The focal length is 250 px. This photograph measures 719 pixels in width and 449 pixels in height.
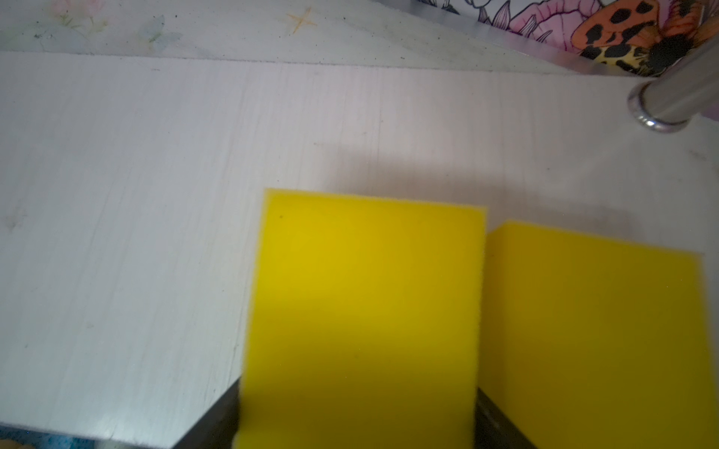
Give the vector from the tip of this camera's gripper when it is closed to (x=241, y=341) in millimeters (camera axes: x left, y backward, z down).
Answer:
(51, -24, -5)

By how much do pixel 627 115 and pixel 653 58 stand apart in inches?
6.89

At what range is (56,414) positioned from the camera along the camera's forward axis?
0.114m

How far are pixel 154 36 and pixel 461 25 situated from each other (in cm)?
31.5

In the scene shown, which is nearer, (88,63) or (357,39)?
(88,63)

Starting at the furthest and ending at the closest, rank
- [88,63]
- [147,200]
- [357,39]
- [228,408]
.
[357,39] > [88,63] > [147,200] > [228,408]

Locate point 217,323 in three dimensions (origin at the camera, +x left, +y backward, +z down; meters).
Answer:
(0.065, -0.121, 0.039)

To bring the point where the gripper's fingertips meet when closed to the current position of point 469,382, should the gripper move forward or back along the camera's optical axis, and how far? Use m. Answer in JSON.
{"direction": "back", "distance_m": 0.023}

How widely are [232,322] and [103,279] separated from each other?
73 mm

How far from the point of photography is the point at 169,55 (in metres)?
0.249

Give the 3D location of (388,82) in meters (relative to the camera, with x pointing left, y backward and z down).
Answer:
(-0.022, -0.150, -0.087)

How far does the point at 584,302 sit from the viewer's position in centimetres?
9.3

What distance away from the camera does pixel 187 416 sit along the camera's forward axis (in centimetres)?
11.2

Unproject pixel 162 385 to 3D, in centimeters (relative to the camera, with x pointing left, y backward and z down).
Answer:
(8.7, -11.5, 6.3)

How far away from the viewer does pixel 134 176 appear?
14.2 cm

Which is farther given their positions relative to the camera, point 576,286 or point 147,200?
point 147,200

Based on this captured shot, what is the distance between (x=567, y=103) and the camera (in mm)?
141

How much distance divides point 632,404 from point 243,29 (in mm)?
363

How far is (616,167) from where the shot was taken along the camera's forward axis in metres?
0.132

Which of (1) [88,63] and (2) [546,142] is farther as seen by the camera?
(1) [88,63]

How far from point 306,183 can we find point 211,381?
0.100 meters

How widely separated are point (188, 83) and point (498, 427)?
0.706ft

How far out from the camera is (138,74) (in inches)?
6.30

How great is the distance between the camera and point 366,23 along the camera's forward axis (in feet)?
0.819

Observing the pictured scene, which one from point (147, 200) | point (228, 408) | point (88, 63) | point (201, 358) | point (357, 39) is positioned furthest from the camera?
point (357, 39)

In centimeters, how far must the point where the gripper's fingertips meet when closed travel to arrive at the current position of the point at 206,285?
8.3

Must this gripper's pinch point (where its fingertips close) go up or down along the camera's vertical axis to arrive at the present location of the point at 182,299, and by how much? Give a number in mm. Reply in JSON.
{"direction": "up", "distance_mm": 22}
